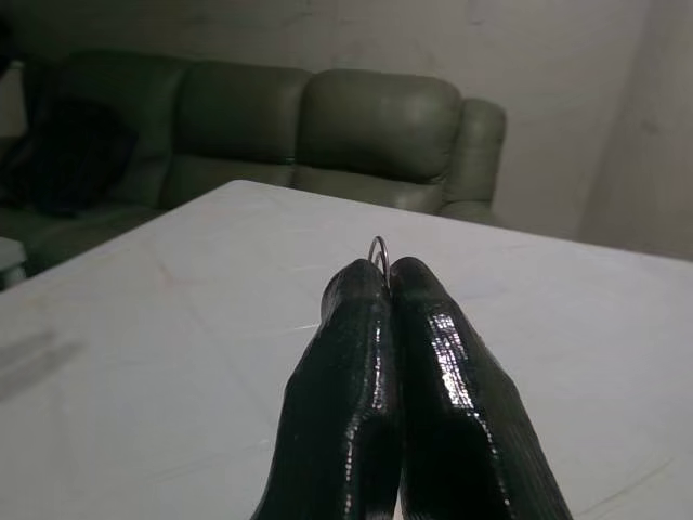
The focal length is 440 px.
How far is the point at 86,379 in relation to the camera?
0.960 ft

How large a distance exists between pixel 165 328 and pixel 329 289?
0.305 meters

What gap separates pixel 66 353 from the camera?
314mm

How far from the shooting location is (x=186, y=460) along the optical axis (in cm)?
24.2

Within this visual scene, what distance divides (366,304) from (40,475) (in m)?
0.245

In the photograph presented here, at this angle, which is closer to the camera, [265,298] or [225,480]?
[225,480]

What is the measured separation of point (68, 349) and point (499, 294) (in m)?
0.410

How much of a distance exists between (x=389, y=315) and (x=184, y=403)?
25.1 centimetres

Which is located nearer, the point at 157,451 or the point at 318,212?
the point at 157,451

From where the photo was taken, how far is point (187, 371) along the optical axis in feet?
1.021

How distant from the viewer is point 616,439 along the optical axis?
296 mm

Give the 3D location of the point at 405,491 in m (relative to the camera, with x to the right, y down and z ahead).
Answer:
(0.009, 0.035, 0.065)

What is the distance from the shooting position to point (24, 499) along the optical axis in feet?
0.699

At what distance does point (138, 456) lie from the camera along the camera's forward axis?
242 mm

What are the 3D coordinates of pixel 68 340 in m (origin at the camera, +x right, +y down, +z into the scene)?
(-0.206, 0.065, 0.327)

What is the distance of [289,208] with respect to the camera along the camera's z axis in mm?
810

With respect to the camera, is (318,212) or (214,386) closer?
(214,386)
